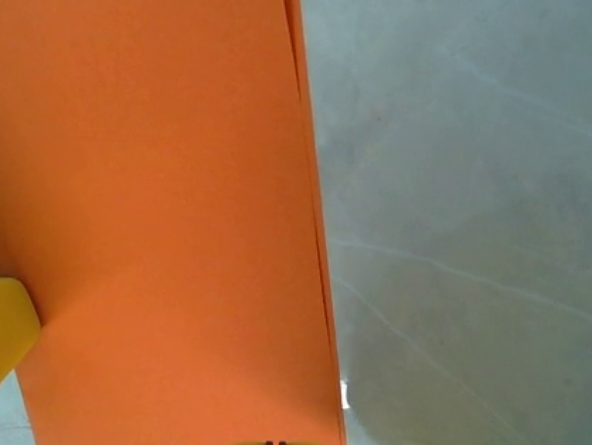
- estimated depth of the point at (568,187): 3 inches.
- depth reading for the point at (221,285): 4 inches.
- deeper object, the point at (29,261) vs the point at (156,75): The point at (29,261).
- the point at (149,172) z-depth: 4 inches.
